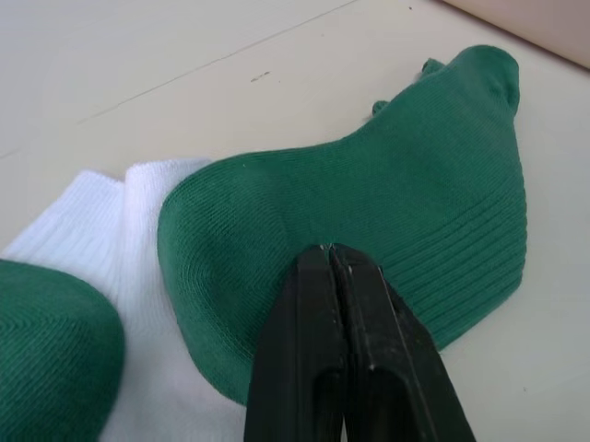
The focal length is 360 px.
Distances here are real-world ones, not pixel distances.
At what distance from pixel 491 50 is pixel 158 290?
0.556 ft

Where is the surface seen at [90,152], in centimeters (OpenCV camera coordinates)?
(-7.4, -2.4, 13.1)

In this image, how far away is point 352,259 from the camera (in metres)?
0.082

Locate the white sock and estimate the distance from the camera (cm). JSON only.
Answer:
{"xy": [112, 222], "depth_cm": 10.6}

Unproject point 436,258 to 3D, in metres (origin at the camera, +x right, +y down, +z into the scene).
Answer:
(0.043, 0.011, 0.109)

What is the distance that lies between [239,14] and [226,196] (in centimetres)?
15.5

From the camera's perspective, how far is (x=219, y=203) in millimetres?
94

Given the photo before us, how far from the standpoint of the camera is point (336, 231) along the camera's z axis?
10.8cm

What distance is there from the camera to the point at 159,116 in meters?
0.147

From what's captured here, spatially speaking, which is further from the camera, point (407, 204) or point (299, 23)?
point (299, 23)

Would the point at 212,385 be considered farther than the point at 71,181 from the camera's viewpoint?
No

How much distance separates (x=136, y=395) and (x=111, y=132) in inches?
3.86

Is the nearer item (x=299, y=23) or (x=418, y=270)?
(x=418, y=270)

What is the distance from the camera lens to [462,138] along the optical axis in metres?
0.124

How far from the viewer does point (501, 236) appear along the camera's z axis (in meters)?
0.113

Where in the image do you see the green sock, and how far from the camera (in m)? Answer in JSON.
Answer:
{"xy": [388, 212], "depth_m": 0.114}

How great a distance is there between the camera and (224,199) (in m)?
0.095

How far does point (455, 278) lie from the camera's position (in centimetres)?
10.7

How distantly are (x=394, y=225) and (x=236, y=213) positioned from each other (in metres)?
0.049
